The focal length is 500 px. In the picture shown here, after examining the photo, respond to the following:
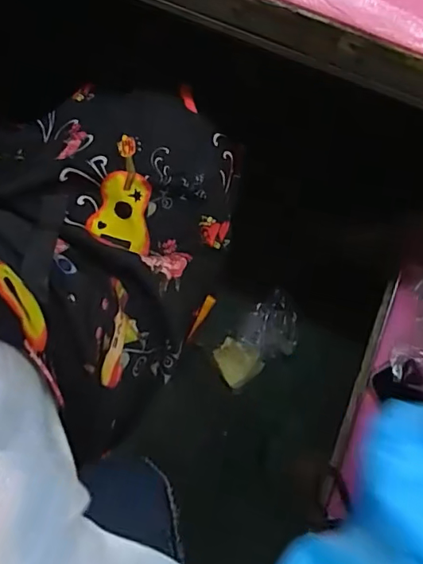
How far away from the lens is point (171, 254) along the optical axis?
503 millimetres

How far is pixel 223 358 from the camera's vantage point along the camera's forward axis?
1.053m

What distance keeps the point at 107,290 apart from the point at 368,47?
0.303 metres

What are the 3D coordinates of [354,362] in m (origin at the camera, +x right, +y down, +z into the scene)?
(0.280, 0.142, 1.022)

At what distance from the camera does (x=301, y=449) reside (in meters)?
1.007

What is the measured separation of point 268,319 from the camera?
40.71 inches

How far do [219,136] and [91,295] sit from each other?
218 millimetres

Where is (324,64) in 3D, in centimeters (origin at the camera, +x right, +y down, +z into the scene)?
(9.8, -19.0, 39.9)

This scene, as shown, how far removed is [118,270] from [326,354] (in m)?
0.672

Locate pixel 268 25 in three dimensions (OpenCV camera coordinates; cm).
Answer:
(4.7, -21.1, 37.2)

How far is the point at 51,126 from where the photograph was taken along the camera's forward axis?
55.1cm

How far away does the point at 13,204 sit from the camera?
0.455 m

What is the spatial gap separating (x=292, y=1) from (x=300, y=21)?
17mm

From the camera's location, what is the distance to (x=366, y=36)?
332mm

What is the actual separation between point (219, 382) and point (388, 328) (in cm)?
46.8

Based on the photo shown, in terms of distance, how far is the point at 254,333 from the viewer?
1.038 meters

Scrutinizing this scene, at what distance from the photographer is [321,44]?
0.365 metres
